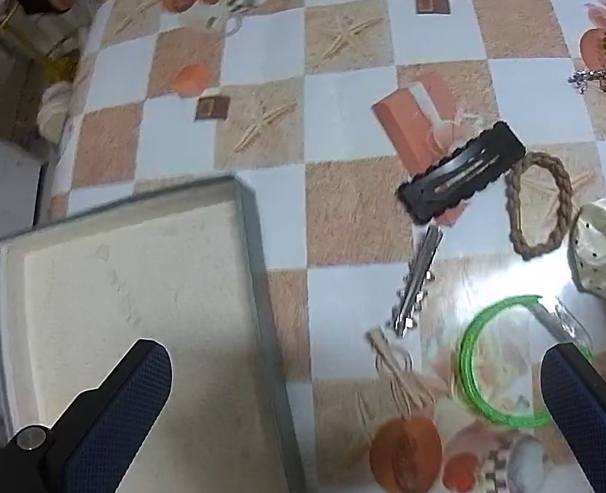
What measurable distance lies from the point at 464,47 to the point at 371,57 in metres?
0.067

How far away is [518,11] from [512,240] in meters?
0.177

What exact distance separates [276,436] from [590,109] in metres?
0.293

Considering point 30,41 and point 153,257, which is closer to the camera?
point 153,257

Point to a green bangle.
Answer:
(500, 362)

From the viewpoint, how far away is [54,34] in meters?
0.949

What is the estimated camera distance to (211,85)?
30.9cm

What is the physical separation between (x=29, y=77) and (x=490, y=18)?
4.677 feet

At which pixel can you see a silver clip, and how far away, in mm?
(414,280), 249 mm

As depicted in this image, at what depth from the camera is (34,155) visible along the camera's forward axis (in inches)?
42.81

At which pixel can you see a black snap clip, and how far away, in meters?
[460,171], 0.253 meters

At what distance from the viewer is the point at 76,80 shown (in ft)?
1.154

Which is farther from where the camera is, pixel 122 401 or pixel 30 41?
pixel 30 41

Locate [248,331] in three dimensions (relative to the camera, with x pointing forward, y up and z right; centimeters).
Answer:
(26.3, -5.1, -3.3)

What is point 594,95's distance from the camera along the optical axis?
0.242 m

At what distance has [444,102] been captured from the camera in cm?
26.7

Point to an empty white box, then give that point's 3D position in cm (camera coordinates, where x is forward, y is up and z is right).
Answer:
(193,397), at (26.2, -9.4, -7.0)

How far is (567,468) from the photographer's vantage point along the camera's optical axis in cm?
20.6

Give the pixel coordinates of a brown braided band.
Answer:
(538, 204)

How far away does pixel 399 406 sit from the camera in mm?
240

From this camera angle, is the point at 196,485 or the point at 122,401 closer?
the point at 122,401

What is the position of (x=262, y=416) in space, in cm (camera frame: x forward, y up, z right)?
(25.2, -10.2, -2.6)
